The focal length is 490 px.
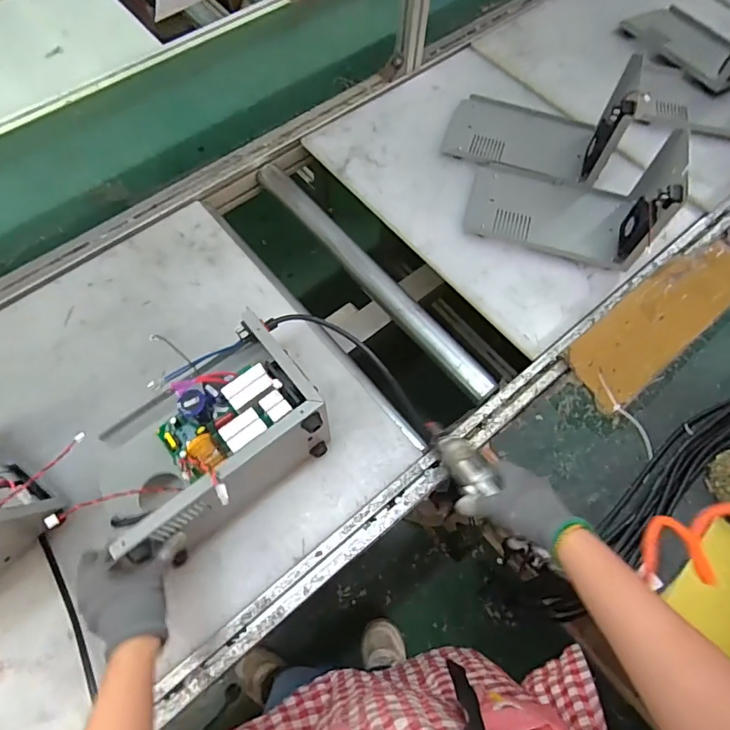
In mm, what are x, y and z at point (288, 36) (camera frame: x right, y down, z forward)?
(-156, -677, 1015)

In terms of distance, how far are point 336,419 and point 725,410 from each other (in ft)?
1.857

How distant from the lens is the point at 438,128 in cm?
95.4

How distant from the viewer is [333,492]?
2.181 feet

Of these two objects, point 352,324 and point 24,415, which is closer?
point 24,415

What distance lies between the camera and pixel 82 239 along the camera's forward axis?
0.839 meters

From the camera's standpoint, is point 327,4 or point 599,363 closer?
point 599,363

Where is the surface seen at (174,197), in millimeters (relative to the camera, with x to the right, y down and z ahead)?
(-337, -296, 875)

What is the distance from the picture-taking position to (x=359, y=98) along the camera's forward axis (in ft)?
3.236

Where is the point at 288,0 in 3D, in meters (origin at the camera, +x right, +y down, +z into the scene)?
(-0.169, -0.804, 1.087)

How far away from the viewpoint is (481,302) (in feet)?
2.588

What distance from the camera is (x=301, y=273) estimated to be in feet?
5.572

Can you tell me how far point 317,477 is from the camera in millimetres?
667

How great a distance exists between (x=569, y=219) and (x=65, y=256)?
856mm

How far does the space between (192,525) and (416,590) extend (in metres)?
0.862

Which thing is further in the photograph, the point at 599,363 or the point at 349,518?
the point at 599,363

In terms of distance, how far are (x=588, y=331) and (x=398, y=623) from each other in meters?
0.918

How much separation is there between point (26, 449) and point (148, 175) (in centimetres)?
51.0

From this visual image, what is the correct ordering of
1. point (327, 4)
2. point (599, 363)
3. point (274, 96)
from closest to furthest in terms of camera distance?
point (599, 363)
point (274, 96)
point (327, 4)

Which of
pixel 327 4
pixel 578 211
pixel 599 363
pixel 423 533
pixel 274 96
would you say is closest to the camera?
pixel 599 363

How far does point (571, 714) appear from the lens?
1.989 feet

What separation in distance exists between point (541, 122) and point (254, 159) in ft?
1.759

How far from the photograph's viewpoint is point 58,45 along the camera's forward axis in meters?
1.008
